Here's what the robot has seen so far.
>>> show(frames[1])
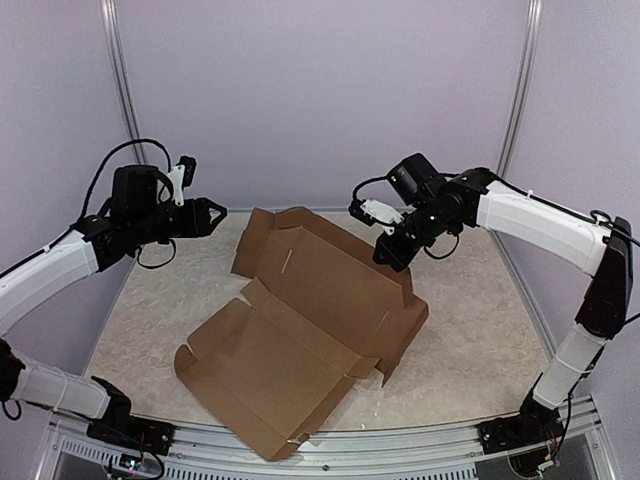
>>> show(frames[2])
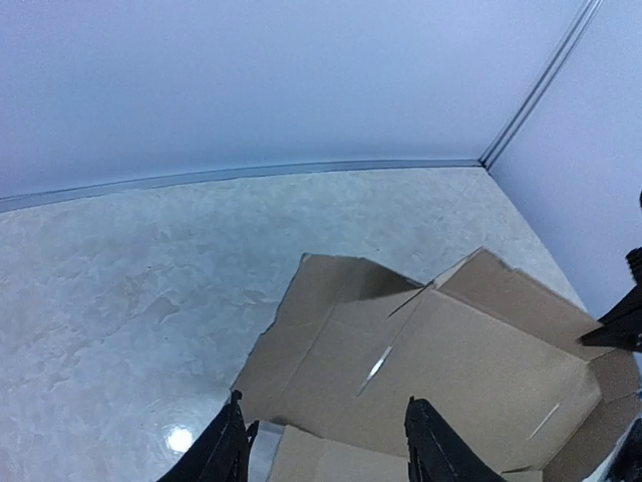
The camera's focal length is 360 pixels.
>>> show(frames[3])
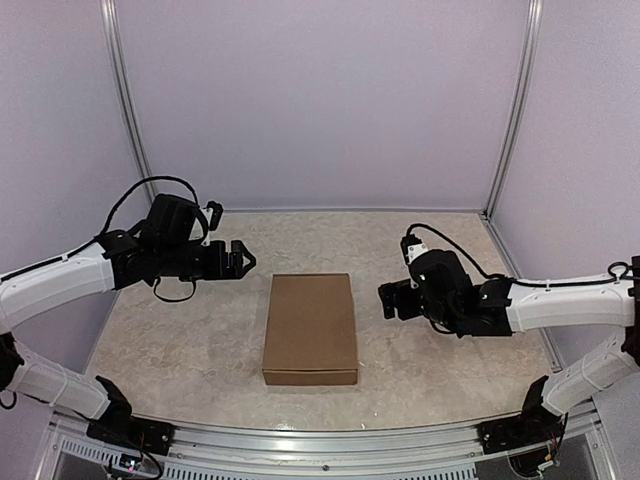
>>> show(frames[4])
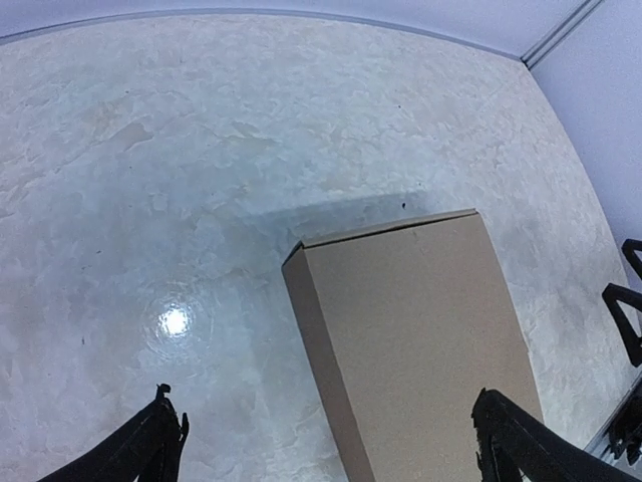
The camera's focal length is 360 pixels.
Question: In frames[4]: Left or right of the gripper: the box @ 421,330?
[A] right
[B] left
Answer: A

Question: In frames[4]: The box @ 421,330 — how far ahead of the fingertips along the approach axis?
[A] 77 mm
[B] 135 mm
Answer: B

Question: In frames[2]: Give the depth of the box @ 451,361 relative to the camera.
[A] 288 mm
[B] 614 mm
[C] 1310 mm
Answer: A

